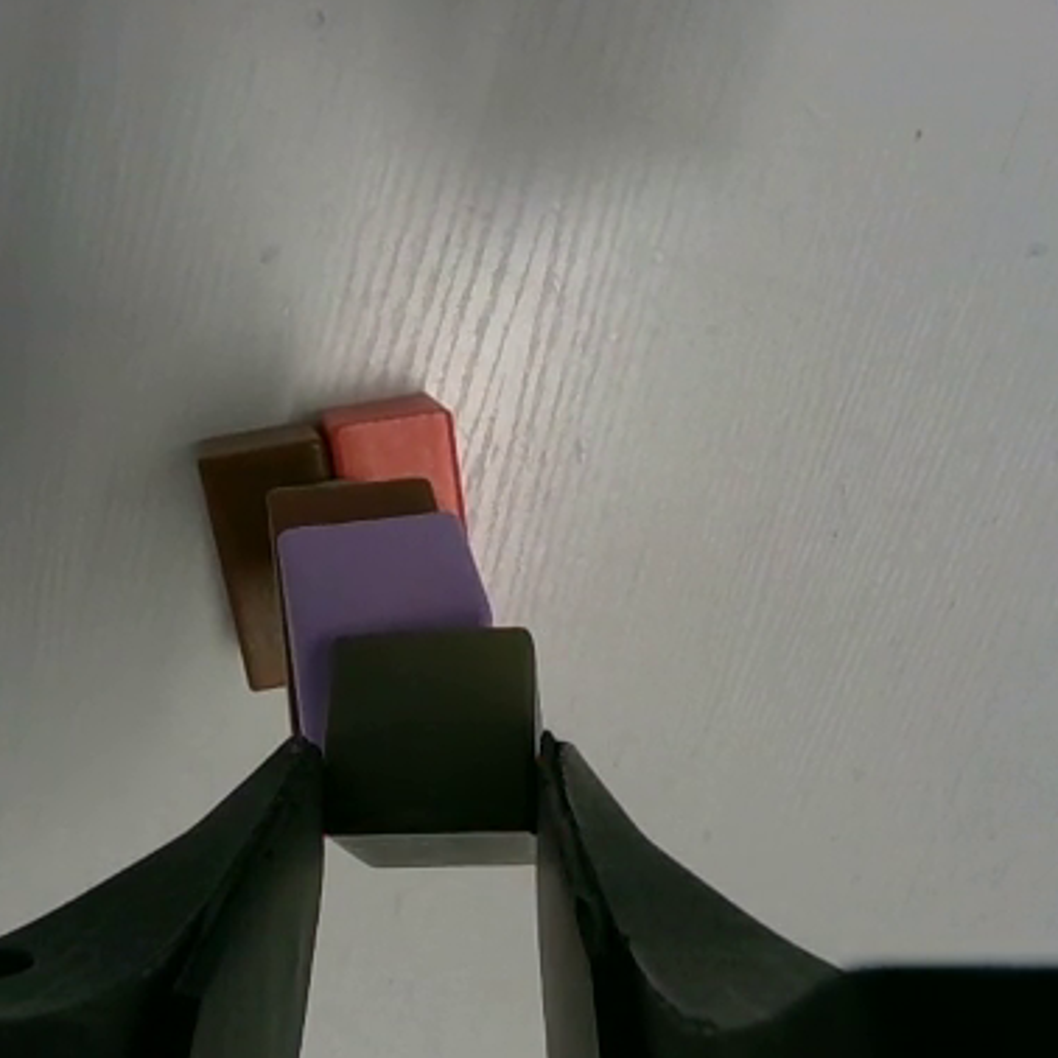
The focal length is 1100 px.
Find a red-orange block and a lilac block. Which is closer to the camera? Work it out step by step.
Red-orange block: at (401, 438), depth ≈ 26.2 cm
Lilac block: at (376, 577), depth ≈ 17.0 cm
Compare the depths: 17.0 < 26.2
Answer: lilac block
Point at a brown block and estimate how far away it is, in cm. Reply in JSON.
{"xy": [244, 466], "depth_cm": 25.7}
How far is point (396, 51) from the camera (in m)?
0.26
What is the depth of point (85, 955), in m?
0.08
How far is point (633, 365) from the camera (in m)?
0.30
